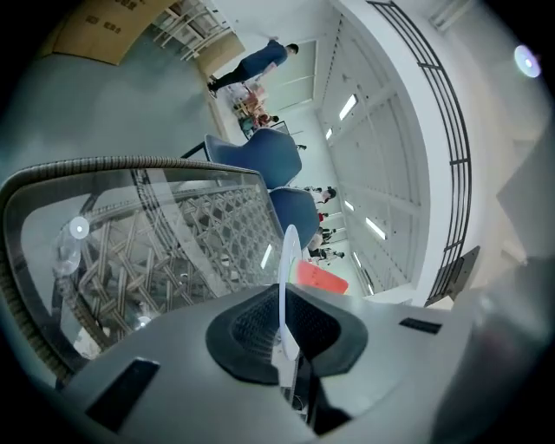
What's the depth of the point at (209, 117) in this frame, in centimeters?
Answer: 125.8
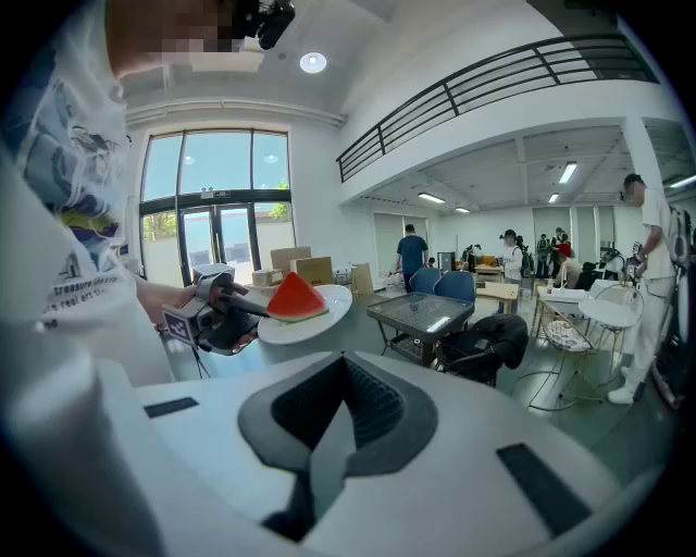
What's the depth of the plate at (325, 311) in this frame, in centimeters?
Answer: 23.1
